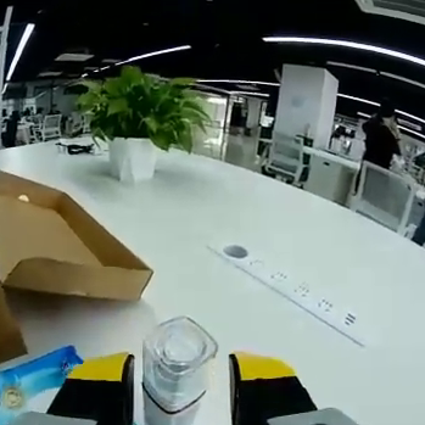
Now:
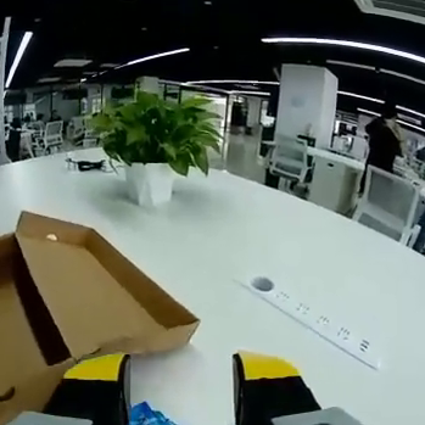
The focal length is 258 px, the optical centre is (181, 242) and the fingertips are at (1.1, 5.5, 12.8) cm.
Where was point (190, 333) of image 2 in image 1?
[142, 286]
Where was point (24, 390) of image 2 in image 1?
out of view
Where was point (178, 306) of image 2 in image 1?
[135, 259]
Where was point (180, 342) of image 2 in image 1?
[131, 295]
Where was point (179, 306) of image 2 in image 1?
[136, 259]
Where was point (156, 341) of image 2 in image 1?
[98, 285]
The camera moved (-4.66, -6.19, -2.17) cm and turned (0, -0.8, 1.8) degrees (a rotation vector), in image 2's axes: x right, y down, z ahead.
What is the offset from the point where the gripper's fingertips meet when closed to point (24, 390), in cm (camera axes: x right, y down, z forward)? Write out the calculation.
In image 1: out of view, so can't triangulate
Depth by eye ≈ 15.7 cm
Right of the camera ≈ -13.0 cm
Down from the camera ≈ 12.2 cm
From the fingertips = (right, down, depth) - fingertips = (-13.0, 12.2, 15.7) - (1.1, 5.5, 12.8) = (-14.1, 6.7, 2.9) cm
If I closed now, would that point be between the fingertips? no
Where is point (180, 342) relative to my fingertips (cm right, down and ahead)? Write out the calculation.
In image 1: (131, 295)
Lens distortion: too large to triangulate
Depth by eye ≈ 29.7 cm
Right of the camera ≈ -0.1 cm
Down from the camera ≈ 12.2 cm
From the fingertips = (right, down, depth) - fingertips = (-0.1, 12.2, 29.7) - (1.1, 5.5, 12.8) = (-1.2, 6.7, 16.9) cm
If I closed now, would that point be between the fingertips? no
